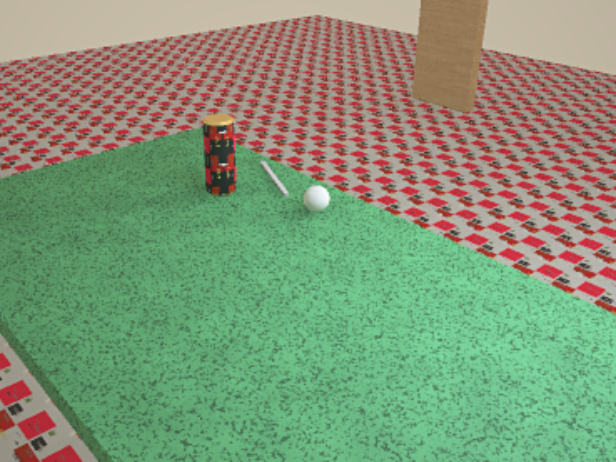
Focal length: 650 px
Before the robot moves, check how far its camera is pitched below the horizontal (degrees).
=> around 28°
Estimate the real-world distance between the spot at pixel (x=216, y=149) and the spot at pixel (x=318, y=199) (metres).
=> around 0.19 metres
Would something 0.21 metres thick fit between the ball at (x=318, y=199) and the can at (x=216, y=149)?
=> no
